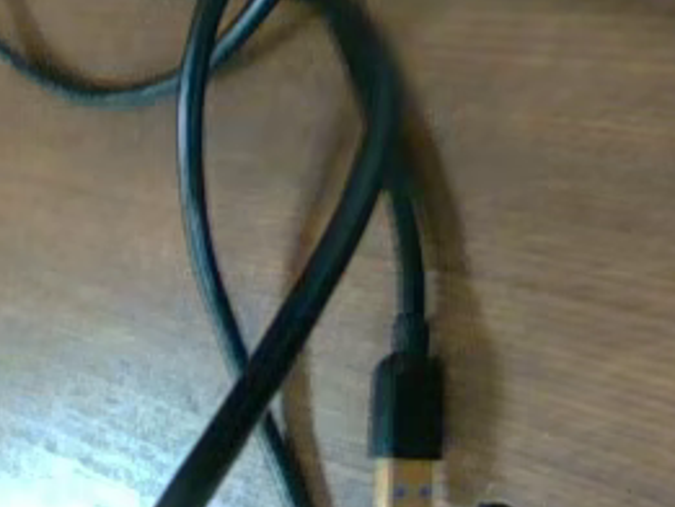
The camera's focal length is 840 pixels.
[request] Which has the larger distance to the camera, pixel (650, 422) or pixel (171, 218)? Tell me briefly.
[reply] Pixel (171, 218) sits farther back.
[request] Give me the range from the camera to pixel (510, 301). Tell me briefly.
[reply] Estimated at 17.3 centimetres.
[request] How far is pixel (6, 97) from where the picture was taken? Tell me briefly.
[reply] The camera is 24.8 centimetres from pixel (6, 97).
